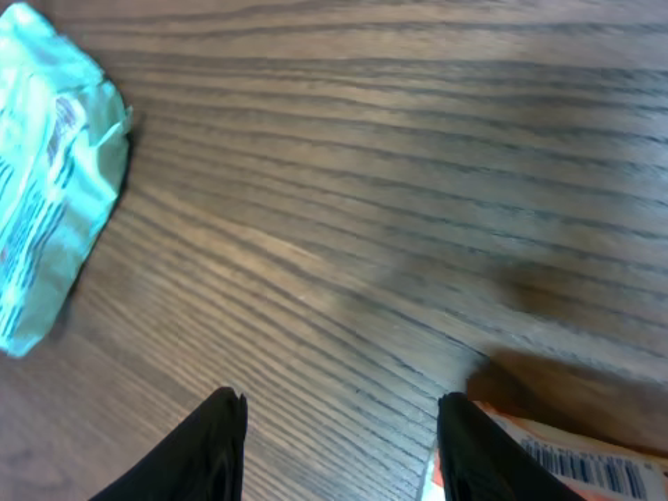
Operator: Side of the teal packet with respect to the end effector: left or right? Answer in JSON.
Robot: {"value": "left"}
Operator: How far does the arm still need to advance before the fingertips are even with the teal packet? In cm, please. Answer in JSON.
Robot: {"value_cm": 9.0}
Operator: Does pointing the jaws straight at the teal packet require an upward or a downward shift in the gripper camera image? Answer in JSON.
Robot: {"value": "up"}
